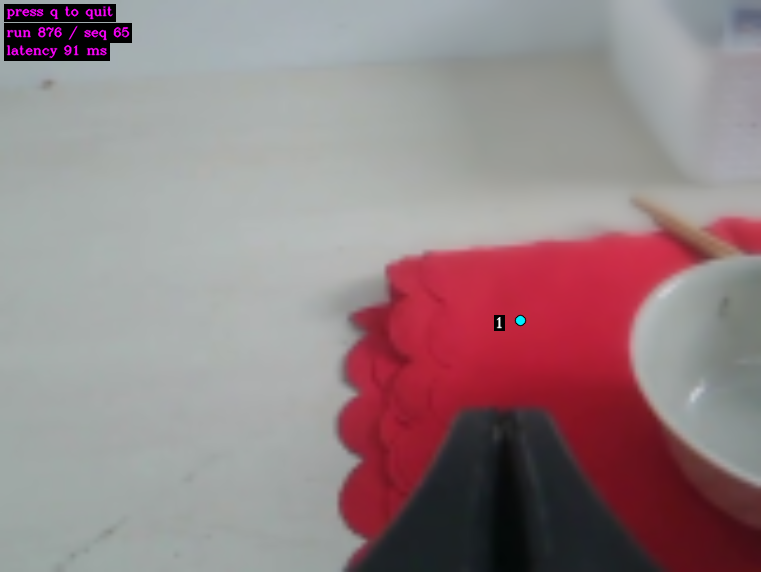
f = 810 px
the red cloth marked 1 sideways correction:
right: 8 mm
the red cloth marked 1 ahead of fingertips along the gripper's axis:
255 mm
